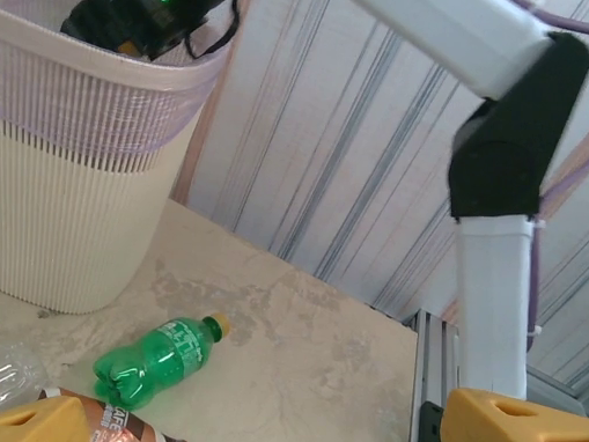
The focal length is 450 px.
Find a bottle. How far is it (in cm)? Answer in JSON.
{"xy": [172, 351], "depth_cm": 44.6}
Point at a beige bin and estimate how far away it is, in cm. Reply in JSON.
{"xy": [61, 134], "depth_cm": 36.1}
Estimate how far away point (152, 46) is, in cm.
39.4
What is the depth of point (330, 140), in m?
0.70
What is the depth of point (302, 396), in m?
0.53
